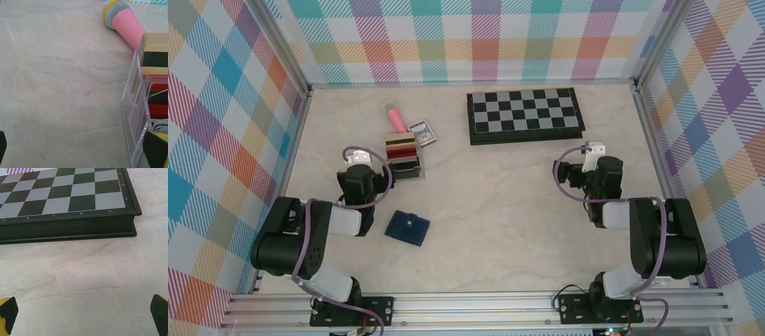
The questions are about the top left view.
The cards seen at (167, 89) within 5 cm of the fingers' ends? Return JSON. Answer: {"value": false}
